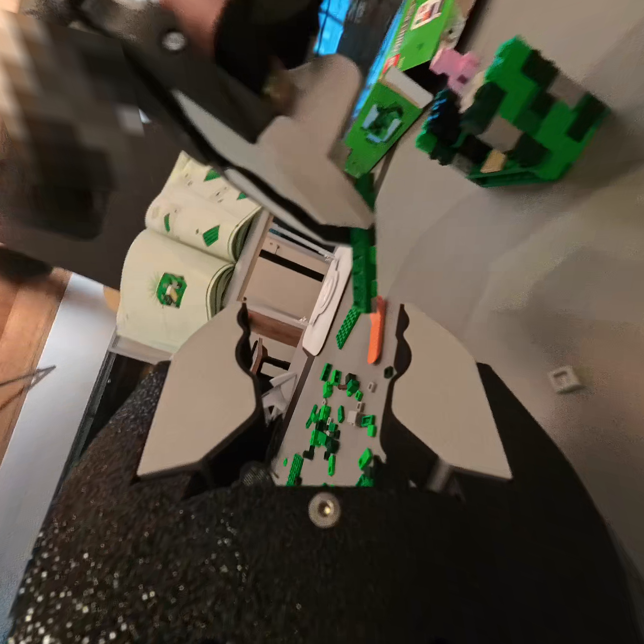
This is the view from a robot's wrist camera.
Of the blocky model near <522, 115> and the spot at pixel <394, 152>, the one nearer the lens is the blocky model near <522, 115>.
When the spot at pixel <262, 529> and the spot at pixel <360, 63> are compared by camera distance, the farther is the spot at pixel <360, 63>.
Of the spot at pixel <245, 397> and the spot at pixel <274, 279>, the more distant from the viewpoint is the spot at pixel <274, 279>.
